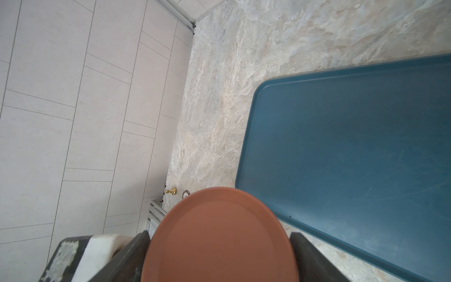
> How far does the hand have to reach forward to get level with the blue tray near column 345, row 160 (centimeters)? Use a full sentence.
The along-axis distance from the fingertips to the blue tray near column 345, row 160 works out to 16.3 centimeters.
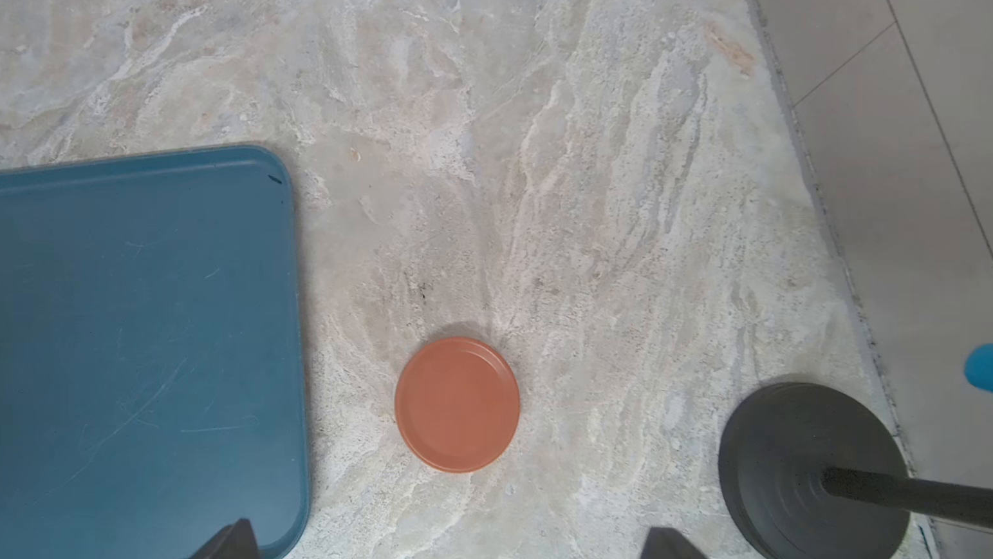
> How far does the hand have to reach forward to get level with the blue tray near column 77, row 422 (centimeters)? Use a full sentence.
The along-axis distance from the fingertips to the blue tray near column 77, row 422 works out to 15.9 centimeters.
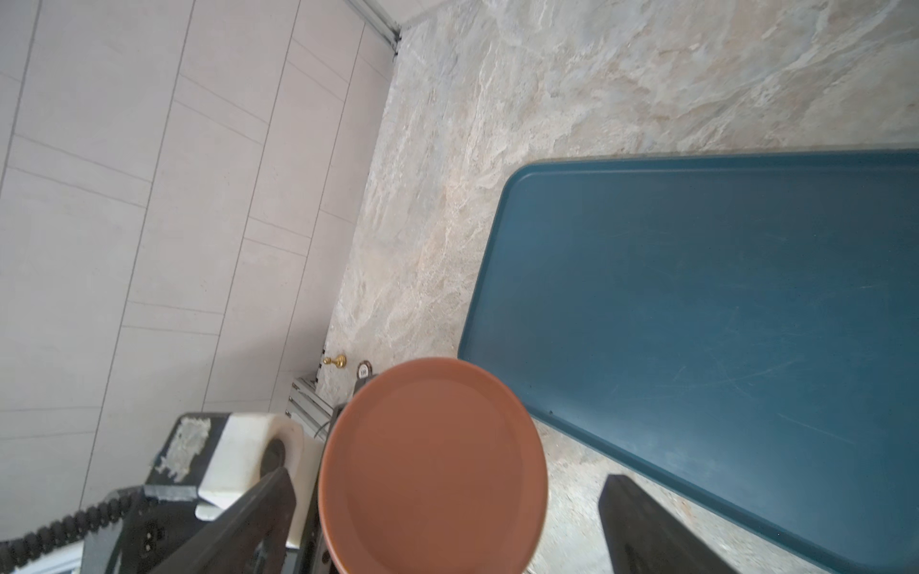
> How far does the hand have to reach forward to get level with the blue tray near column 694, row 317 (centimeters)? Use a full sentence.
The along-axis distance from the fingertips to the blue tray near column 694, row 317 works out to 18.9 centimeters.
